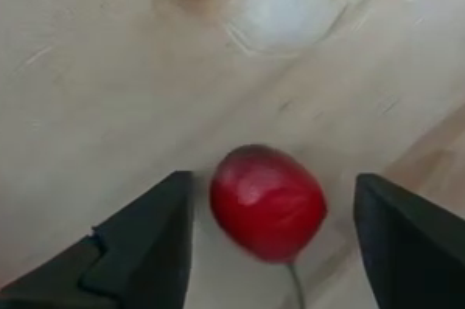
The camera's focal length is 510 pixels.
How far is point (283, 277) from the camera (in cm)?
12.6
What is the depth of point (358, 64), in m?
0.114
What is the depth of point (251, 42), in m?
0.109
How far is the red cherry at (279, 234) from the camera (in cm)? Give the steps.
True size ~ 1.9 cm
Edge pixels: (250, 254), (327, 203)
Size in the image = sqrt((327 - 250)**2 + (254 - 203)**2) = 92 px
Depth = focal length * true size / size in the image = 510 * 1.9 / 92 = 10.5 cm
